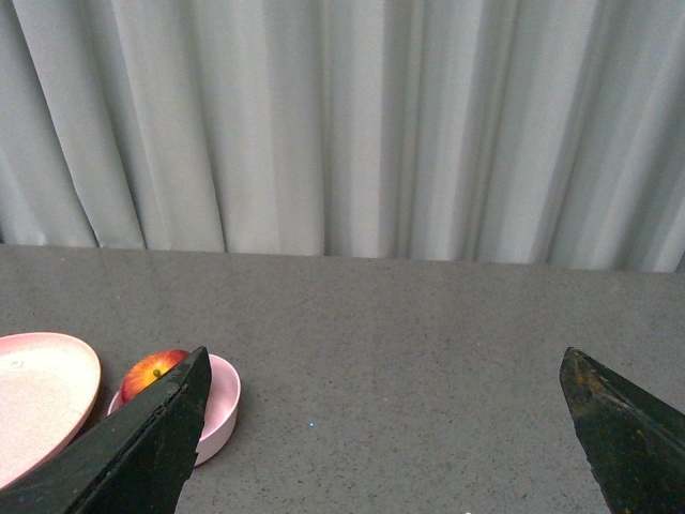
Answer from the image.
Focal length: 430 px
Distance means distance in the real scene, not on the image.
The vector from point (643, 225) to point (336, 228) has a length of 0.51m.
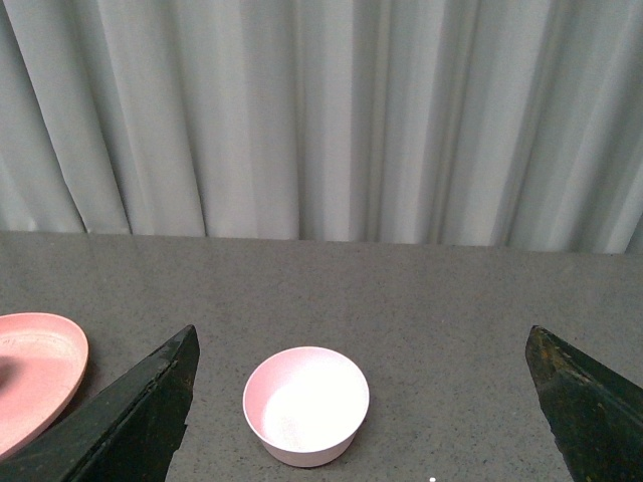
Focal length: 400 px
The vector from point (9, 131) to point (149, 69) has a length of 0.27m.
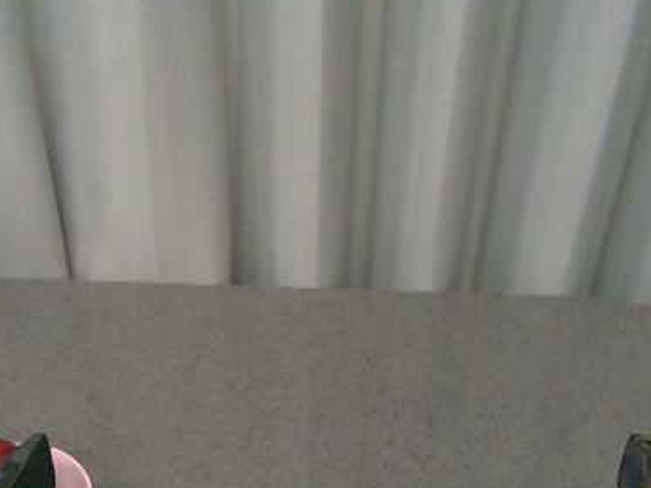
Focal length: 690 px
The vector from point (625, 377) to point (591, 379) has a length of 0.03m.
